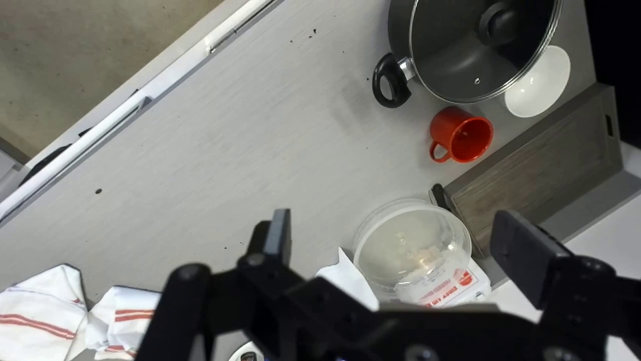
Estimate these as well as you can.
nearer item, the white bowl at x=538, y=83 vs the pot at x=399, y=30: The pot
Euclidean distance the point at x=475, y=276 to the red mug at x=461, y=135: 326 mm
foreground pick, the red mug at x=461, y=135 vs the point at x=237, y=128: The point at x=237, y=128
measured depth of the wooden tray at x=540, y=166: 838 mm
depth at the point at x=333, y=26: 593 mm
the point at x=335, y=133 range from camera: 690 mm
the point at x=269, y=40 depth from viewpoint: 579 mm
